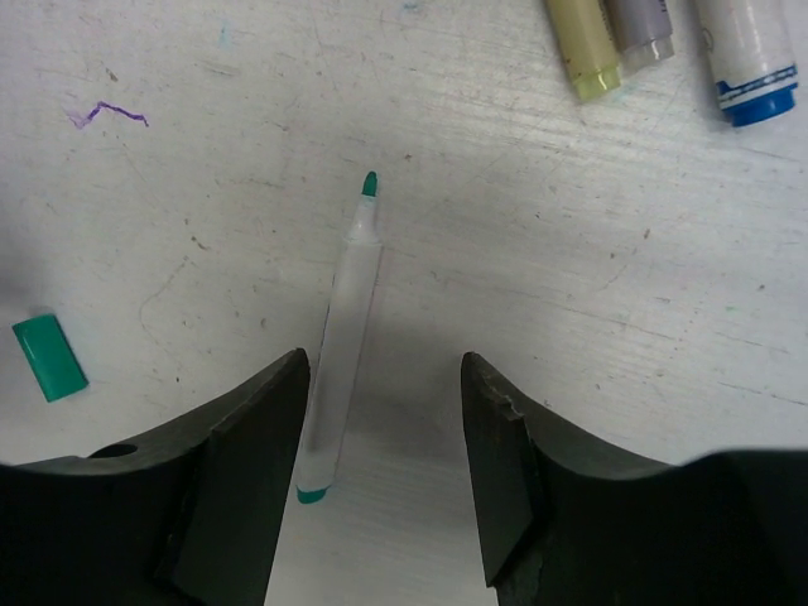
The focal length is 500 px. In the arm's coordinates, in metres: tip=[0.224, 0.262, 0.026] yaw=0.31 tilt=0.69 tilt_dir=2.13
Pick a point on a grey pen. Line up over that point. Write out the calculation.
Grey pen: pixel (640, 22)
Going straight down, the gripper lands at: (391, 354)
Offset right in the picture ~ 0.063 m
Offset up in the picture ~ 0.091 m
Picture right, in the arm's axes = (cos(yaw), sin(yaw)) = (cos(0.31), sin(0.31)) = (0.952, 0.305)
Picture up, in the arm's axes = (-sin(yaw), cos(yaw)) = (-0.305, 0.952)
Move = offset right * picture right + offset up * picture up = 0.063 * (0.952, 0.305) + 0.091 * (-0.305, 0.952) = (0.032, 0.106) m
Goal = tip + move = (0.224, 0.262) + (0.032, 0.106) = (0.256, 0.368) m
Length of the move = sqrt(0.032**2 + 0.106**2) = 0.111 m
Lined up already (within 0.02 m)? 0.111 >= 0.02, so no
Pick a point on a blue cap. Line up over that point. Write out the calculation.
Blue cap: pixel (745, 114)
Going straight down, the gripper lands at: (391, 354)
Offset right in the picture ~ 0.089 m
Offset up in the picture ~ 0.070 m
Picture right, in the arm's axes = (cos(yaw), sin(yaw)) = (cos(0.31), sin(0.31)) = (0.952, 0.305)
Picture up, in the arm's axes = (-sin(yaw), cos(yaw)) = (-0.305, 0.952)
Move = offset right * picture right + offset up * picture up = 0.089 * (0.952, 0.305) + 0.070 * (-0.305, 0.952) = (0.063, 0.094) m
Goal = tip + move = (0.224, 0.262) + (0.063, 0.094) = (0.287, 0.356) m
Length of the move = sqrt(0.063**2 + 0.094**2) = 0.113 m
Lined up already (within 0.02 m)? 0.113 >= 0.02, so no
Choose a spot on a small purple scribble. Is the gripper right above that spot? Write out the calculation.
Small purple scribble: pixel (77, 119)
Going straight down, the gripper lands at: (391, 354)
Offset right in the picture ~ -0.104 m
Offset up in the picture ~ 0.073 m
Picture right, in the arm's axes = (cos(yaw), sin(yaw)) = (cos(0.31), sin(0.31)) = (0.952, 0.305)
Picture up, in the arm's axes = (-sin(yaw), cos(yaw)) = (-0.305, 0.952)
Move = offset right * picture right + offset up * picture up = -0.104 * (0.952, 0.305) + 0.073 * (-0.305, 0.952) = (-0.121, 0.038) m
Goal = tip + move = (0.224, 0.262) + (-0.121, 0.038) = (0.103, 0.300) m
Length of the move = sqrt((-0.121)**2 + 0.038**2) = 0.127 m
Lined up (within 0.02 m)? 0.127 >= 0.02, so no
